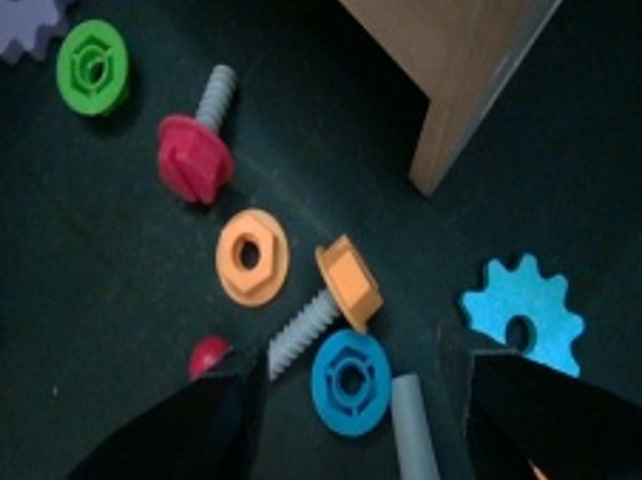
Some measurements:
Prompt: What's the camera's distance to the red bolt (millimeters)? Answer "NOT_FOUND" if you can't see it.
Response: approx. 153 mm

Prompt: Locate a blue gear and estimate the distance from the camera (millimeters). Answer "NOT_FOUND" if you can't see it.
Response: (532, 313), 171 mm

Prompt: Where in the image do you see the orange-headed bolt, and how far from the camera (in millimeters)? Answer "NOT_FOUND" if you can't see it.
Response: (350, 279), 149 mm

Prompt: Point to the blue nut, then give the depth in millimeters. Answer "NOT_FOUND" if you can't see it.
Response: (350, 379), 171 mm

